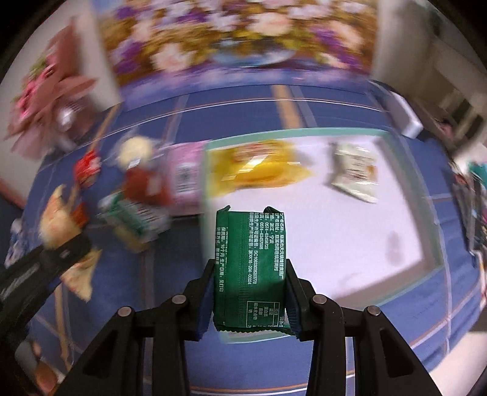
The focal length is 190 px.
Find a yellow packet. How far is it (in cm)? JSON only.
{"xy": [258, 170], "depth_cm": 18.9}
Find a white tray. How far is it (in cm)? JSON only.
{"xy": [334, 237], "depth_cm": 19.2}
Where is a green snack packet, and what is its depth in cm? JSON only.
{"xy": [250, 267], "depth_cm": 9.6}
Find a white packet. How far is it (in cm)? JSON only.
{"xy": [355, 172], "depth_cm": 20.1}
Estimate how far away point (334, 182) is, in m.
0.219
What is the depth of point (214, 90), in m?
0.329
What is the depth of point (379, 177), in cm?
21.9
